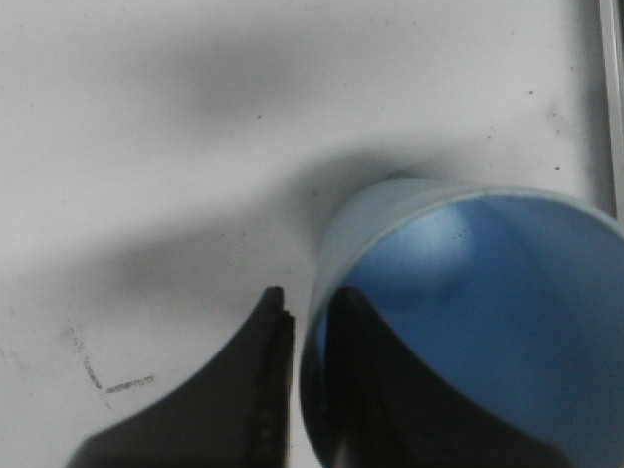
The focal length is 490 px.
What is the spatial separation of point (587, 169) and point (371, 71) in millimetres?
91

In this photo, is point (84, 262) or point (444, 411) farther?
point (84, 262)

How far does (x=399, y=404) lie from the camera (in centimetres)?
7.4

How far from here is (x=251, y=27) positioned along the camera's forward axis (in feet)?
0.51

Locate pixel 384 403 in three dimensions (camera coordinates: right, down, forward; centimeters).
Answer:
(1.1, 2.5, 7.4)

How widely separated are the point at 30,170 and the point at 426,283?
0.463 feet

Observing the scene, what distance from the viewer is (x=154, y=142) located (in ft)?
0.52

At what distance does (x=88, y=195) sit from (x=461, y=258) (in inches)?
5.21

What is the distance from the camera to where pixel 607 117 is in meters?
0.18

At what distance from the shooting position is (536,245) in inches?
6.10

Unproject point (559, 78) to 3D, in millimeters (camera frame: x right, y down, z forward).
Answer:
(89, -56, 173)

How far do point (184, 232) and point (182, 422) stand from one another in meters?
0.11

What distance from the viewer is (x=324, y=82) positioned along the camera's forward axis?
0.532 feet

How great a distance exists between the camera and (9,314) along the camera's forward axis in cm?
16.4

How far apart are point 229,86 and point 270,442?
0.387 feet

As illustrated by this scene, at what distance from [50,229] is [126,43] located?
6.5 centimetres

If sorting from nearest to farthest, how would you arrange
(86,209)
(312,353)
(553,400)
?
1. (312,353)
2. (553,400)
3. (86,209)

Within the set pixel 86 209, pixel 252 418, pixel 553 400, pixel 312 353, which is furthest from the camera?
pixel 86 209

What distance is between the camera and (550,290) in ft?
0.49

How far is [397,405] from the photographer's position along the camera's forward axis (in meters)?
0.07

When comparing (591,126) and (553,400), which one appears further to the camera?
(591,126)

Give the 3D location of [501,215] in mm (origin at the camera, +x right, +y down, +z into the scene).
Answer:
(65, -6, 167)

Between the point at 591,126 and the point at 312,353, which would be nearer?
the point at 312,353
